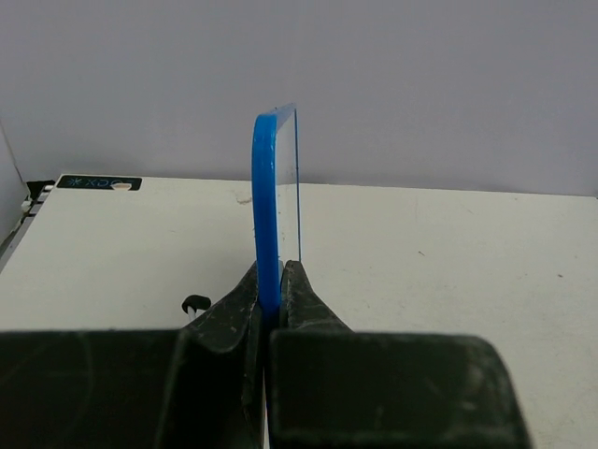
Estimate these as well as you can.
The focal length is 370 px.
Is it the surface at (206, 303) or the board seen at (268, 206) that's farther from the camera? the surface at (206, 303)
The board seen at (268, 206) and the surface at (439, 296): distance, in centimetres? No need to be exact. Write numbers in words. forty-two centimetres
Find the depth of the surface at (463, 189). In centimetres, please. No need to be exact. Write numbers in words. sixty-eight centimetres
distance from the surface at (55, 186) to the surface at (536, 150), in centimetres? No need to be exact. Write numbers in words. seventy-nine centimetres
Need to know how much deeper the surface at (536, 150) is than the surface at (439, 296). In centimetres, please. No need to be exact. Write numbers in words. twenty centimetres
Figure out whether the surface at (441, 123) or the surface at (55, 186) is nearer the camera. the surface at (55, 186)
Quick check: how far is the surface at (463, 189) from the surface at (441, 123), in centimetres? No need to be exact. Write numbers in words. sixteen centimetres
